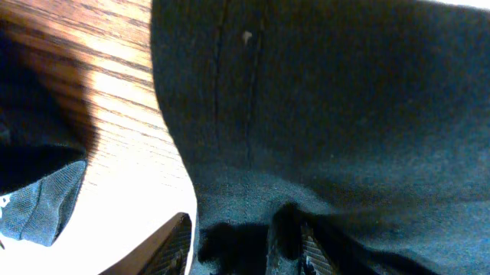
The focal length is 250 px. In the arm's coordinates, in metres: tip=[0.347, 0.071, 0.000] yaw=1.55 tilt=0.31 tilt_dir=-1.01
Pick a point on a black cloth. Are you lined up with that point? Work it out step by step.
Black cloth: pixel (43, 157)
Where the gripper would land: (247, 212)
Offset right in the image: about -0.061 m
Offset up in the image: about 0.033 m
Image right, in the arm's axes = (cos(yaw), sin(yaw)) = (cos(1.55), sin(1.55)) = (0.021, 1.000)
Image up, in the arm's axes = (-sin(yaw), cos(yaw)) = (-1.000, 0.021)
Move = offset right * image right + offset up * image up = -0.061 * (0.021, 1.000) + 0.033 * (-1.000, 0.021) = (-0.034, -0.060) m
Target = tip + move = (0.347, 0.071) + (-0.034, -0.060) = (0.313, 0.011) m
Length of the move = sqrt((-0.034)^2 + (-0.060)^2) = 0.069 m
Lined up (within 0.02 m)? 0.069 >= 0.02, so no
